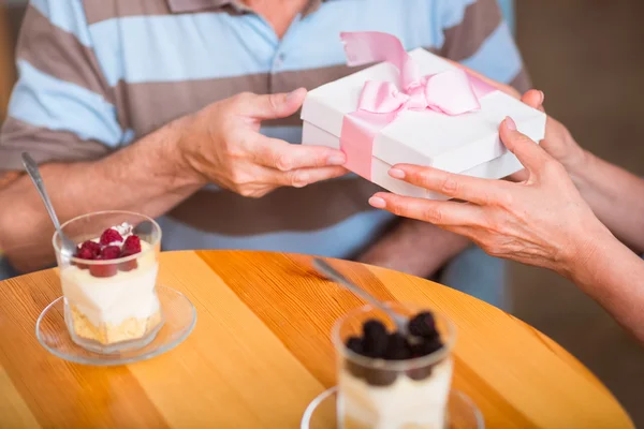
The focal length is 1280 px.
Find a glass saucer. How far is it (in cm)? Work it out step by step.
Pixel: (160, 344)
Opposite edges: (40, 342), (194, 323)
Apparent size = sqrt((194 - 40)**2 + (342 - 323)**2) = 155 px
Real size ~ 12.1 cm
Depth = focal length * real size / apparent size = 1280 * 12.1 / 155 = 99.9 cm
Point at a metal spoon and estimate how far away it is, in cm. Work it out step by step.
Pixel: (41, 190)
Opposite edges: (24, 152), (71, 255)
Apparent size = sqrt((71 - 24)**2 + (255 - 152)**2) = 113 px
Real size ~ 9.2 cm
Depth = focal length * real size / apparent size = 1280 * 9.2 / 113 = 104.2 cm
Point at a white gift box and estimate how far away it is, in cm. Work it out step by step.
Pixel: (422, 128)
Opposite edges: (302, 113), (538, 141)
Apparent size = sqrt((538 - 302)**2 + (141 - 113)**2) = 238 px
Real size ~ 19.9 cm
Depth = focal length * real size / apparent size = 1280 * 19.9 / 238 = 107.0 cm
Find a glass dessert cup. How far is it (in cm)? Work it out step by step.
Pixel: (112, 282)
Opposite edges: (110, 211), (113, 353)
Apparent size = sqrt((113 - 110)**2 + (353 - 211)**2) = 142 px
Real size ~ 10.8 cm
Depth = focal length * real size / apparent size = 1280 * 10.8 / 142 = 97.4 cm
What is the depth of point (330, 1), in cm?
124.5
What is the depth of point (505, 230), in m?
1.05
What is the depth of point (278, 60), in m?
1.24
